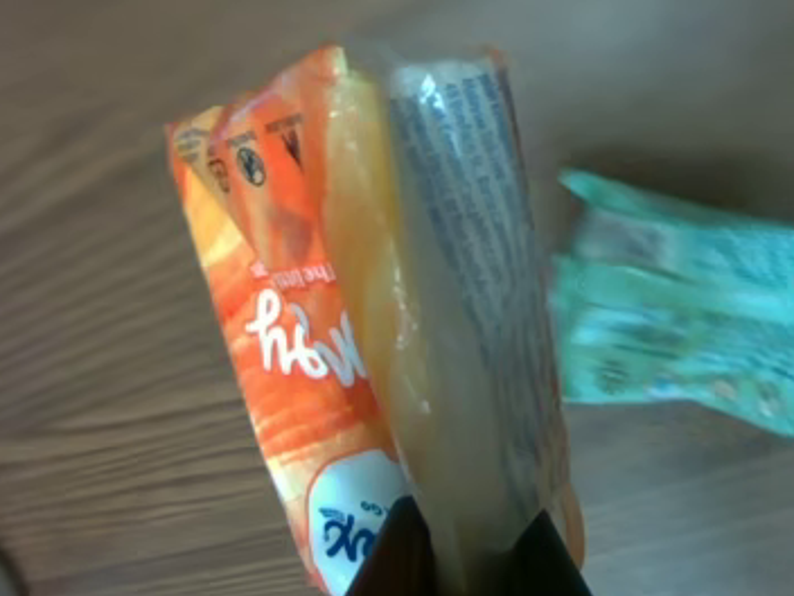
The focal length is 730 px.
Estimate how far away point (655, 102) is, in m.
0.25
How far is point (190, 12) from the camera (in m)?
0.27
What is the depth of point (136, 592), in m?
0.34
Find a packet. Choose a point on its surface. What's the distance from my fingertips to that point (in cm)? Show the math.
Where the fingertips would meet: pixel (490, 541), depth ≈ 9.5 cm
Packet: pixel (747, 317), depth ≈ 22.8 cm
Forward = object depth - fingertip depth = 22.8 - 9.5 = 13.3 cm
Right of the fingertips ≈ 8.0 cm
Down from the fingertips ≈ -2.1 cm
Straight-line distance = √(forward² + right² + down²) = √(13.3² + 8.0² + (-2.1)²) = 15.7 cm
